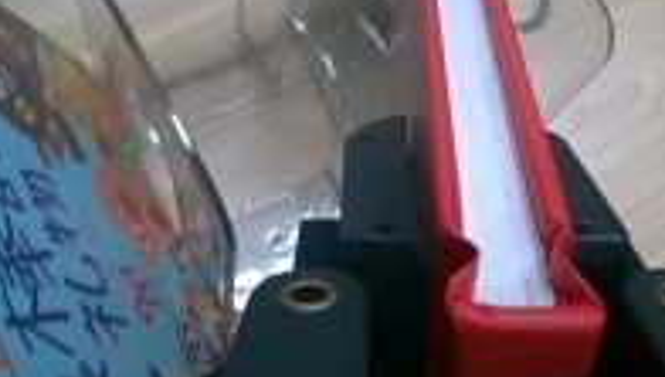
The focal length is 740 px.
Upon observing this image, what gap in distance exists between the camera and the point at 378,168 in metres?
0.10

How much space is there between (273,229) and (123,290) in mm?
126

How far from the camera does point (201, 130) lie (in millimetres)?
386

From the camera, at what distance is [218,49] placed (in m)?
0.41

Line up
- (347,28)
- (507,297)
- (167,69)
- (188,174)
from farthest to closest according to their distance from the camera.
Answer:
(167,69), (347,28), (188,174), (507,297)

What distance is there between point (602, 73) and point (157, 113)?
293mm

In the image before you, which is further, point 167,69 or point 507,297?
point 167,69

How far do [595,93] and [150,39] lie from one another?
25.9 cm

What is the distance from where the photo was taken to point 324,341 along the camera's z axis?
0.07 m

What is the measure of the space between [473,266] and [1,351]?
0.448 feet

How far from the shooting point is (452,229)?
7.4cm

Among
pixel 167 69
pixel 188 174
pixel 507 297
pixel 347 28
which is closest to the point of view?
pixel 507 297

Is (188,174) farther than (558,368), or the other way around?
(188,174)

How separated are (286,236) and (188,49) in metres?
0.12

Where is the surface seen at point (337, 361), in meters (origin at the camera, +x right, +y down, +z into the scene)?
(0.001, 0.015, 0.066)

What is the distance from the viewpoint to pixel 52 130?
0.28 meters

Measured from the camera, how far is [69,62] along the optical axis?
13.28 inches

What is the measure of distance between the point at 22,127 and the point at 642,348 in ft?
0.75

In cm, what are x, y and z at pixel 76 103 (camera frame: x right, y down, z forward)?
(-10.7, -3.6, 31.5)

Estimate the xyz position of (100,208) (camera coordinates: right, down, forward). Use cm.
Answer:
(-8.4, 0.7, 27.3)

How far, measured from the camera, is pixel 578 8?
0.917 feet

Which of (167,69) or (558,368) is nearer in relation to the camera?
(558,368)

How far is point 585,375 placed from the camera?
0.229ft
